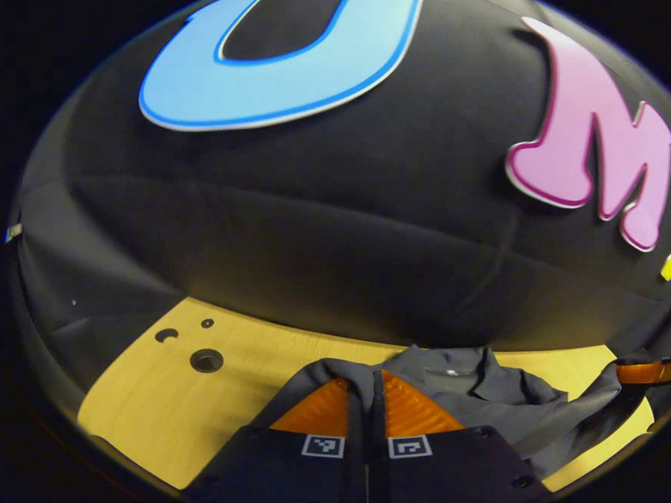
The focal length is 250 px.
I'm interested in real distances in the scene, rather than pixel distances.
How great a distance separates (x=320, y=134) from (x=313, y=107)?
0.094ft

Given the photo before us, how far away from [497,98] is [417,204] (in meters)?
0.141

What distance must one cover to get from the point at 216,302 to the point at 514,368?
551 mm

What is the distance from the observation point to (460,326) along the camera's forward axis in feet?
1.005

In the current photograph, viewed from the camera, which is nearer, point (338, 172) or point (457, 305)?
point (338, 172)

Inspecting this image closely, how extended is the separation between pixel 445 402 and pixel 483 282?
0.191 metres

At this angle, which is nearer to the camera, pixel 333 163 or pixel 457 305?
pixel 333 163

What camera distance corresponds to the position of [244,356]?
320 millimetres

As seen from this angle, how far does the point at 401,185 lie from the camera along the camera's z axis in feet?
0.664

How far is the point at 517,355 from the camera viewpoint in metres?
0.341

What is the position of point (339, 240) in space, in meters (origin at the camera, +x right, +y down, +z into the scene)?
(0.004, -0.013, 0.249)

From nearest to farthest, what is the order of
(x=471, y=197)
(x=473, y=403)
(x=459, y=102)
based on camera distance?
(x=459, y=102) < (x=471, y=197) < (x=473, y=403)

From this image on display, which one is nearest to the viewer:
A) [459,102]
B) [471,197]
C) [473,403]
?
[459,102]

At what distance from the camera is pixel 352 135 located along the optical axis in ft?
0.604

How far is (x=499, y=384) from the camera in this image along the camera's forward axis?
273 mm

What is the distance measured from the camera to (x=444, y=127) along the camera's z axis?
16.4 cm

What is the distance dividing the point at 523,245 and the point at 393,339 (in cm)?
25.4

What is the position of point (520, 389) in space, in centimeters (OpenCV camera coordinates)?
(30.5, 26.6, 25.6)

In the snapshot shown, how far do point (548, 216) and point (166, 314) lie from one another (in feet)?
1.981

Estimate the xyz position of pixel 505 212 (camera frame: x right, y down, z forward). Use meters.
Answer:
(0.164, -0.046, 0.193)

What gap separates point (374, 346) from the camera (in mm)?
374

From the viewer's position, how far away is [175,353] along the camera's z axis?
286mm

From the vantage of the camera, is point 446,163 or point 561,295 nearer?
point 446,163
